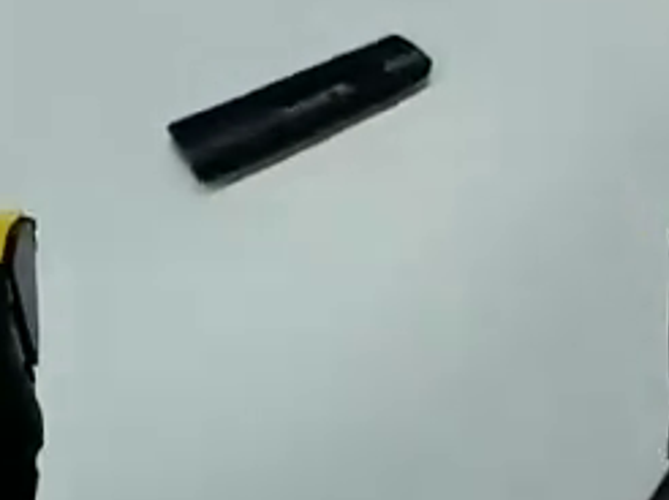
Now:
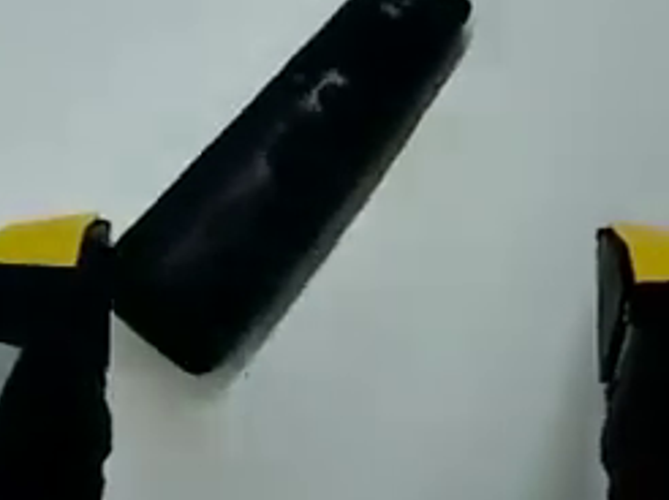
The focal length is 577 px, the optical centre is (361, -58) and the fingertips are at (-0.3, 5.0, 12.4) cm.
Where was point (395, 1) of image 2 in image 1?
[393, 60]
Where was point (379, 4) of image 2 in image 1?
[382, 60]
